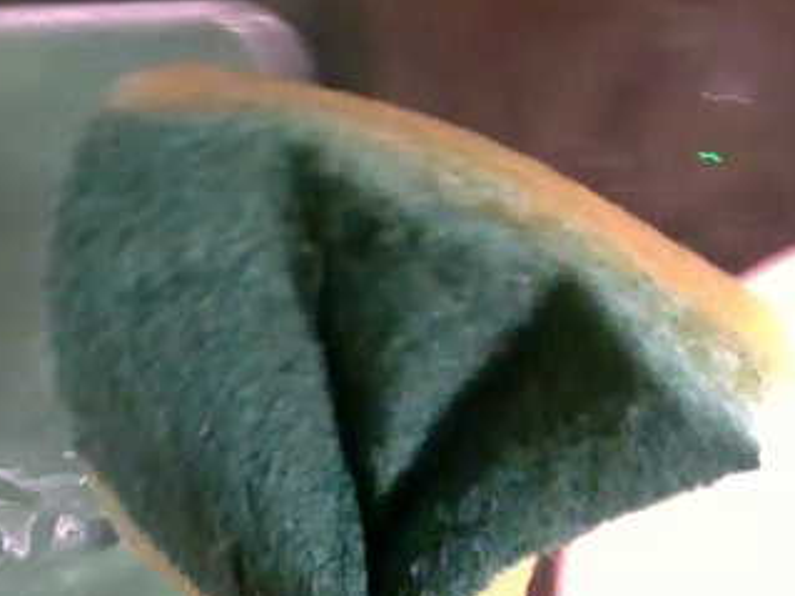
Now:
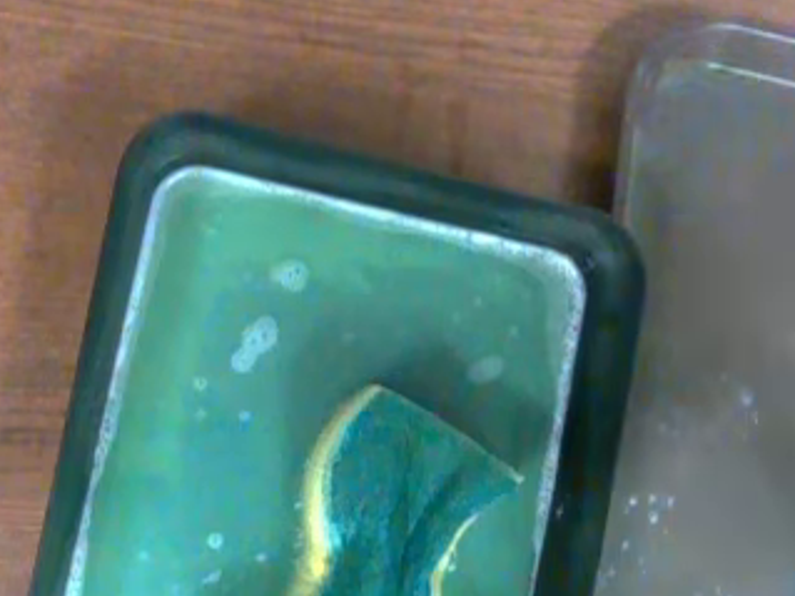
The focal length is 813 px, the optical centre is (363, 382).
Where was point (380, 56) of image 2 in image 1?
out of view
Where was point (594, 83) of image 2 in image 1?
out of view
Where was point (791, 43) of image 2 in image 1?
out of view
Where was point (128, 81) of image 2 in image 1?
out of view
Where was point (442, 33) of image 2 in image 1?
out of view
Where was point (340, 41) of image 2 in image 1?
out of view
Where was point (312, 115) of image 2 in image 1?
out of view
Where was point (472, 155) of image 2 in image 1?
out of view
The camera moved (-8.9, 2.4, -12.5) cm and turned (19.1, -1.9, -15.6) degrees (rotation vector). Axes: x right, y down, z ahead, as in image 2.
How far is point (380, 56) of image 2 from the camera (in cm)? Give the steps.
Same point in image 1: out of view, so can't triangulate
Estimated depth ~ 32.9 cm
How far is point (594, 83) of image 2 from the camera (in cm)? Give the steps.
Same point in image 1: out of view, so can't triangulate
Estimated depth ~ 34.4 cm
